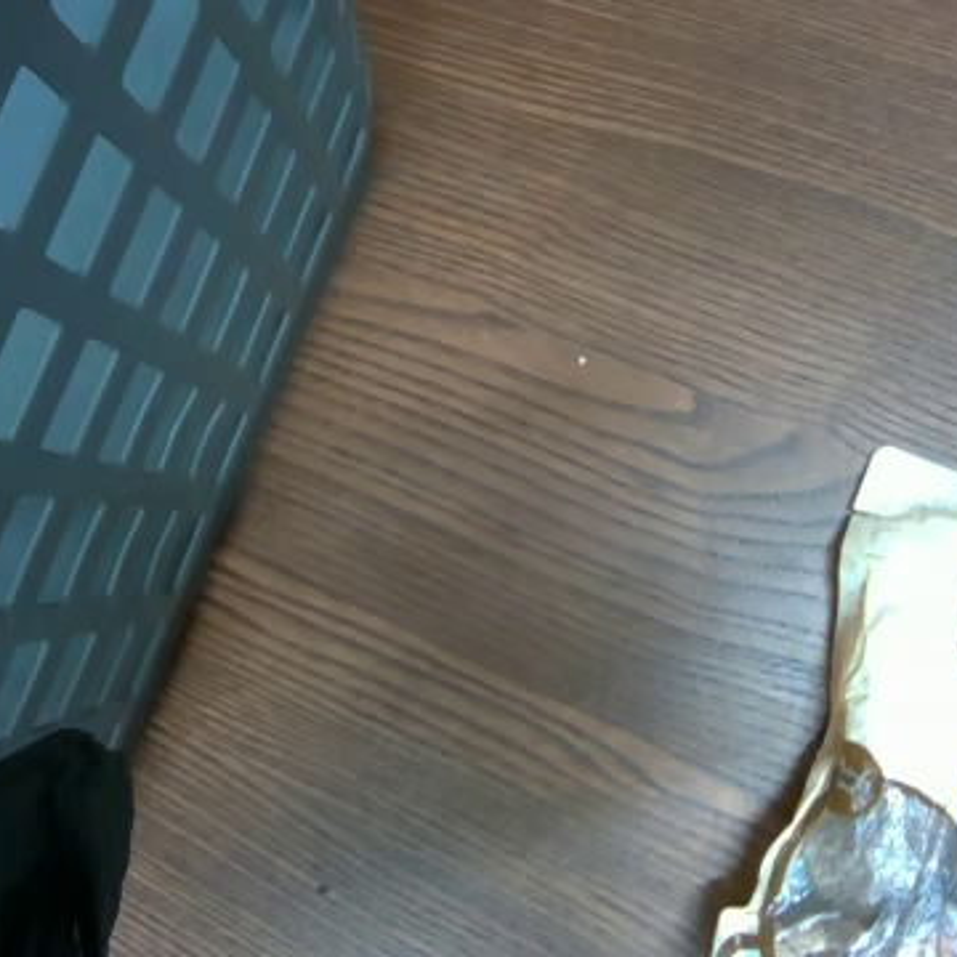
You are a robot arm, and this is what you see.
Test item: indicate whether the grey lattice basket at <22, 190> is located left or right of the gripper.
left
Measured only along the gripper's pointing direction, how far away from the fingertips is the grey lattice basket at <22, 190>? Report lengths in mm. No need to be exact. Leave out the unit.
88
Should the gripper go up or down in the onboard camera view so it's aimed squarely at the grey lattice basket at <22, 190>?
up
